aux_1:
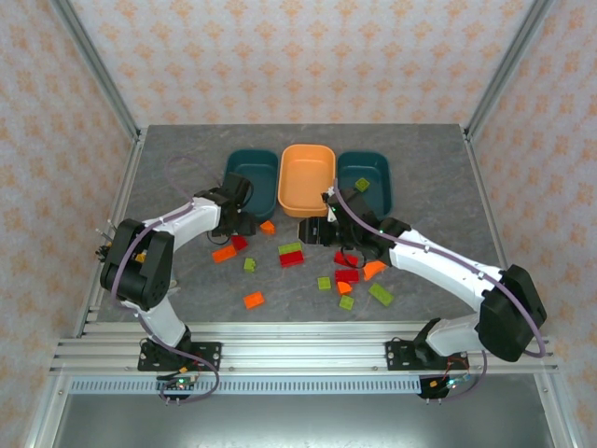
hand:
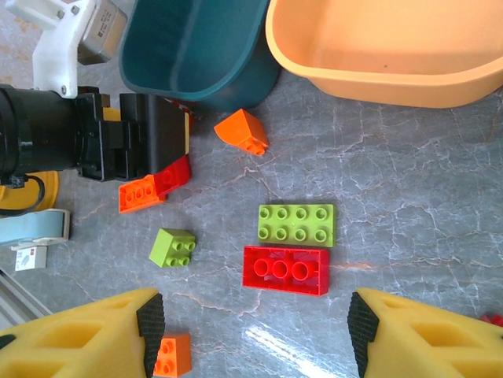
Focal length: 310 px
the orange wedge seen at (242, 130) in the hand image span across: 4 centimeters.
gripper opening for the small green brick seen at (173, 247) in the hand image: 4 centimeters.
